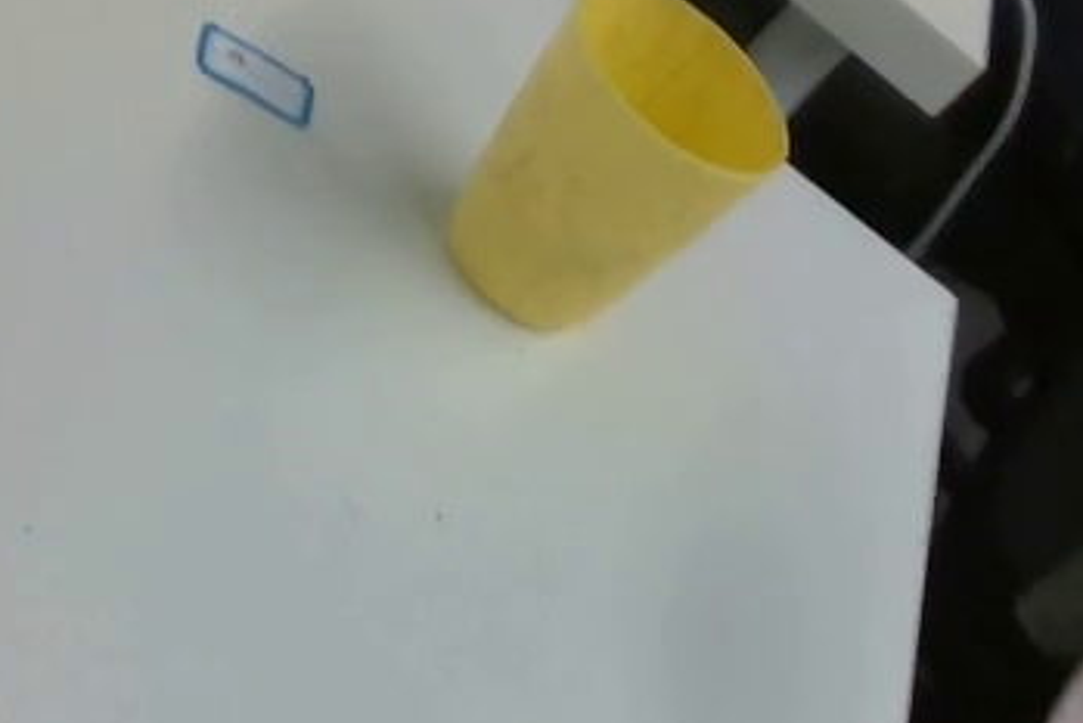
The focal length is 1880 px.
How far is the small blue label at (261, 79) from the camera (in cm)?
57.5
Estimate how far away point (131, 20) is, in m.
0.574
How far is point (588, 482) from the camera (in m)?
0.566
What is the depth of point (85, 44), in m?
0.551
